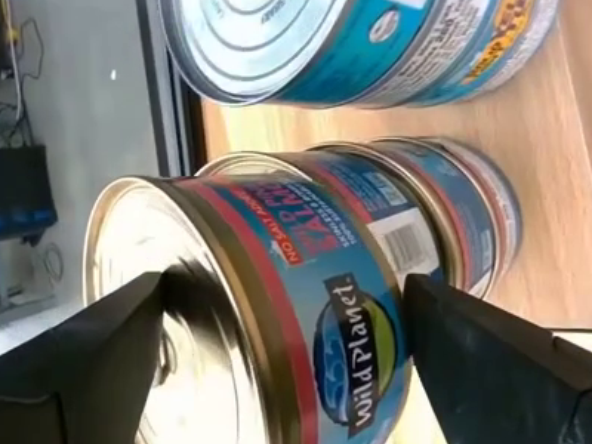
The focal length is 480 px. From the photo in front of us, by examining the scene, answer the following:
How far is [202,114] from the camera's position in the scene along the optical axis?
1.242 feet

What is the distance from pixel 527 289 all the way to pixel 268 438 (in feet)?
0.545

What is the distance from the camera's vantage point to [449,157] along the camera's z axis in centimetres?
18.3

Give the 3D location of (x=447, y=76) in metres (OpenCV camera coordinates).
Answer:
(0.046, -0.045, 0.151)

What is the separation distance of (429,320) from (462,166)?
0.330 ft

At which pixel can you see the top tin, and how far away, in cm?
(271,310), 8.9 cm

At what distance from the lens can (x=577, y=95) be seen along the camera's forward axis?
19.3cm

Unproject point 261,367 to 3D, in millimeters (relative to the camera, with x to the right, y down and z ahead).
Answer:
(-6, 26, 86)

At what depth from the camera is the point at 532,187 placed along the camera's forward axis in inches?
8.14

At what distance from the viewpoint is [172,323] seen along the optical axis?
4.03 inches

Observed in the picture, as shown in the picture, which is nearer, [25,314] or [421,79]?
[421,79]

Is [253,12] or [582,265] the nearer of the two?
[253,12]

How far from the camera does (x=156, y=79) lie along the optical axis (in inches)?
69.23

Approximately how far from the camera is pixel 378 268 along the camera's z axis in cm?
10.9

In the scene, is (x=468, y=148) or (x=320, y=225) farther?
(x=468, y=148)

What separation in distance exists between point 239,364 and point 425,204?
82mm

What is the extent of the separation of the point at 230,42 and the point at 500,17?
0.083 meters

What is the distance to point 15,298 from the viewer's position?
278.8cm
